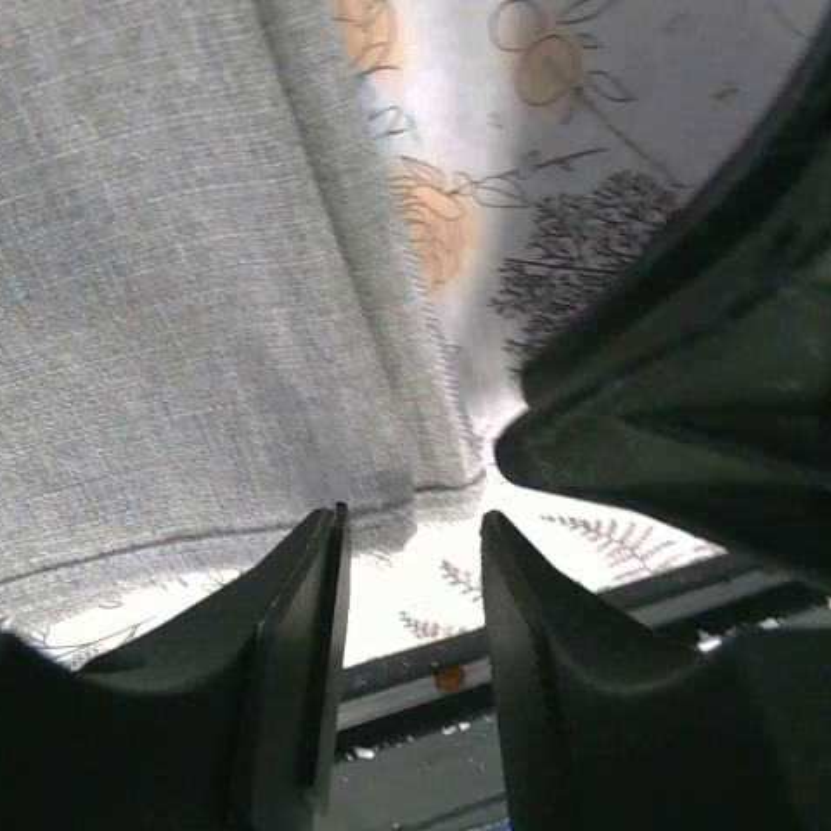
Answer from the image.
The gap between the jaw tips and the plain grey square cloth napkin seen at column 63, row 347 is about seventy-eight millimetres.
